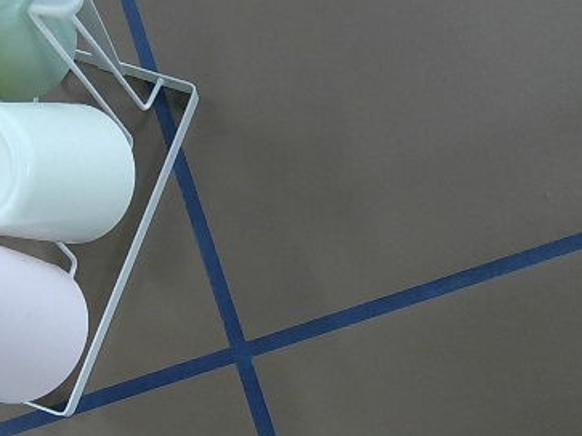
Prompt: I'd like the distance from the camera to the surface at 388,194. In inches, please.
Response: 18.7 in

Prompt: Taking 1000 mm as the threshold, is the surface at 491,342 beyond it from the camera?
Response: no

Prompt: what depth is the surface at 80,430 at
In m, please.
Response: 0.434 m

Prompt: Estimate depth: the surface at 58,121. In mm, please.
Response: 345 mm

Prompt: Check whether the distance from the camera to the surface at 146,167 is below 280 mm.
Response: no

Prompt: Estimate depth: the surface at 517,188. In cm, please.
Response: 47.6 cm

